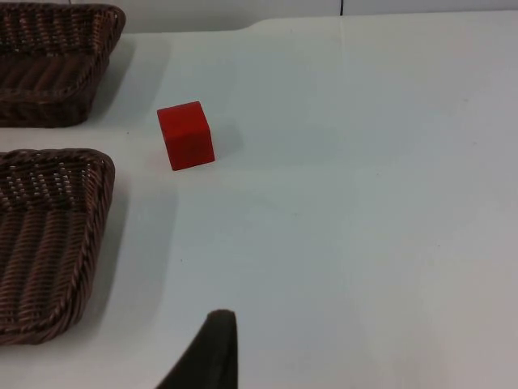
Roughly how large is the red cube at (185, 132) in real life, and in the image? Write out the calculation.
True size ≈ 6.6 cm
Opposite edges: (179, 106), (194, 165)
Size in the image = √((194 - 179)² + (165 - 106)²) = 61 px
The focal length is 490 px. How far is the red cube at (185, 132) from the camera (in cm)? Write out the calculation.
Depth = focal length × true size / size in the image = 490 × 6.6 / 61 = 53.0 cm
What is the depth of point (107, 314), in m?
0.436
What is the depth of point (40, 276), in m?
0.449
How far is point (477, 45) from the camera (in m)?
0.666
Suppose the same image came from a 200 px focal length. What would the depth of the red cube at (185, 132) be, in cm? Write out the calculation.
Depth = focal length × true size / size in the image = 200 × 6.6 / 61 = 21.6 cm
